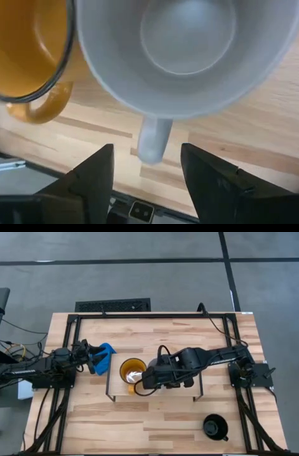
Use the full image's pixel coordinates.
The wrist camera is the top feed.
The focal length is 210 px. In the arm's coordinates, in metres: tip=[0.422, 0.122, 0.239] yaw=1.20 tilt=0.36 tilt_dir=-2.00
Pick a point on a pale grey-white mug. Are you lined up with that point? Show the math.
Pale grey-white mug: pixel (187, 54)
Spot straight below the gripper: (154, 137)
Error right in the picture ≈ 0.009 m
Error up in the picture ≈ 0.045 m
Picture right, in the arm's axes = (cos(yaw), sin(yaw)) = (cos(1.20), sin(1.20)) = (0.362, 0.932)
Picture up, in the arm's axes = (-sin(yaw), cos(yaw)) = (-0.932, 0.362)
Move = error right * picture right + error up * picture up = 0.009 * (0.362, 0.932) + 0.045 * (-0.932, 0.362) = (-0.039, 0.025) m
Goal = tip + move = (0.422, 0.122) + (-0.039, 0.025) = (0.383, 0.147) m
Length of the move = sqrt((-0.039)^2 + 0.025^2) = 0.046 m
Lined up (within 0.02 m)? 0.046 >= 0.02, so no
